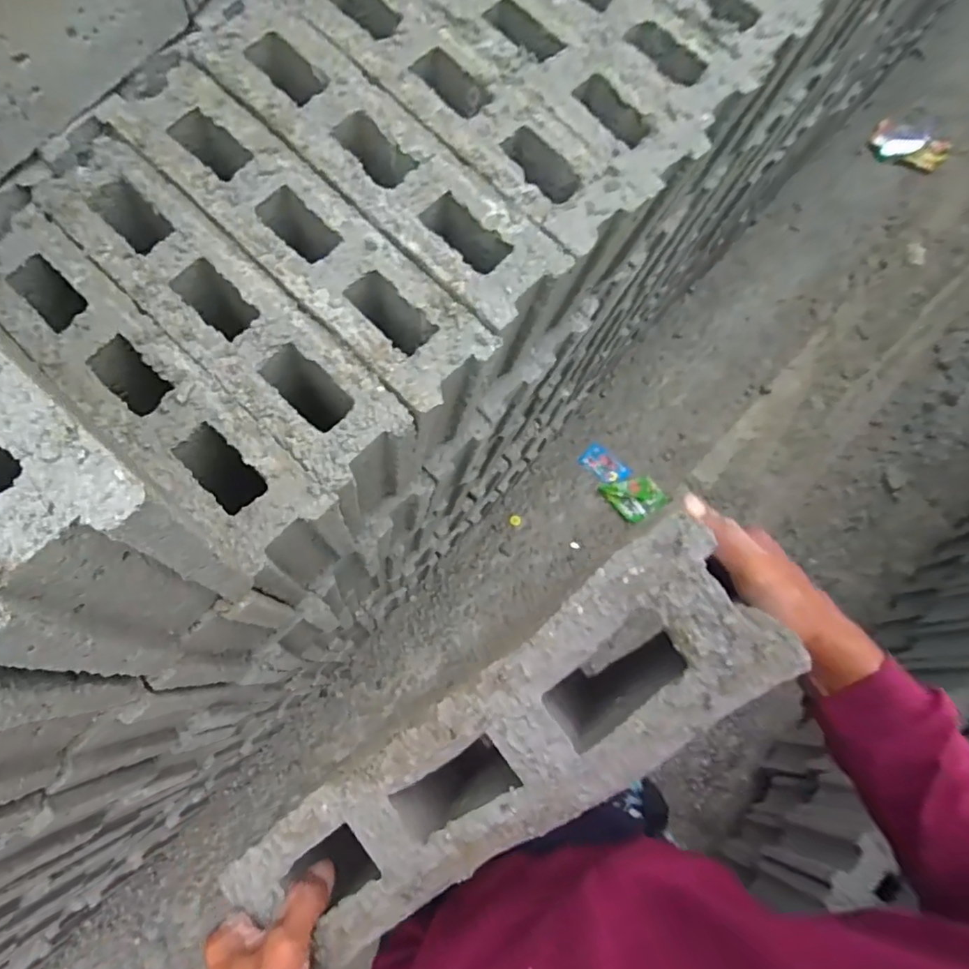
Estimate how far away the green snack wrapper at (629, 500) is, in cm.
146.8
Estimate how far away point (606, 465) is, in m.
1.49
